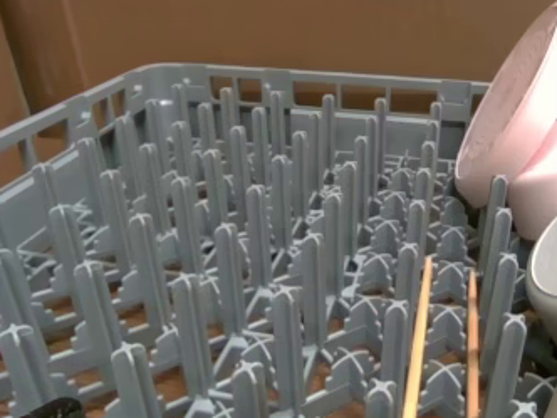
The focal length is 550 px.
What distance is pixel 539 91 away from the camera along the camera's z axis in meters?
0.345

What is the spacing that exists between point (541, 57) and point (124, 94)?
40.5 centimetres

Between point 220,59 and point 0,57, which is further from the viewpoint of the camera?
point 0,57

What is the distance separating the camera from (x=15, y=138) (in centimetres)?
45.5

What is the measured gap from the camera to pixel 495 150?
0.373 metres

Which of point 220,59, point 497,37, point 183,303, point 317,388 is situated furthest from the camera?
point 220,59

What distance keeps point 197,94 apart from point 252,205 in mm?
301

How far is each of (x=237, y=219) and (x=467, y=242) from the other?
0.193 m

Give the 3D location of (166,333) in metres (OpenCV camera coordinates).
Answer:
(-0.064, 0.073, 0.327)

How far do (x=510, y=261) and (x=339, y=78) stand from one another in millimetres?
352

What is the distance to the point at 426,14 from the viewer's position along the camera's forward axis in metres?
0.540

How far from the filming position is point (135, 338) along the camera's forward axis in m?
0.357

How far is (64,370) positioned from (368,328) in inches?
7.19

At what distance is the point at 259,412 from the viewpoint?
21.5cm

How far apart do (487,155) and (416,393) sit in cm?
19.2

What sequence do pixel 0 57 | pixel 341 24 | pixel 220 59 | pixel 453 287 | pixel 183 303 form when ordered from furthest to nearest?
pixel 0 57 > pixel 220 59 > pixel 341 24 > pixel 453 287 > pixel 183 303

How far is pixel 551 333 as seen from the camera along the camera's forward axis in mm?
268

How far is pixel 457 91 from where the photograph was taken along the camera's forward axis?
543mm

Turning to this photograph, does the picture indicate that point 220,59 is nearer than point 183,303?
No

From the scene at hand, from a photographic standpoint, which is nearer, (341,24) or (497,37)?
(497,37)

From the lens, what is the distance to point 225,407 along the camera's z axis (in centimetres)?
30.0

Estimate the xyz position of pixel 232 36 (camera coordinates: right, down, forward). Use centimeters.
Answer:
(-4.9, -19.2, 63.1)

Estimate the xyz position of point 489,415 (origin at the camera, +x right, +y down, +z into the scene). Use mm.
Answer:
(100, 98, 243)
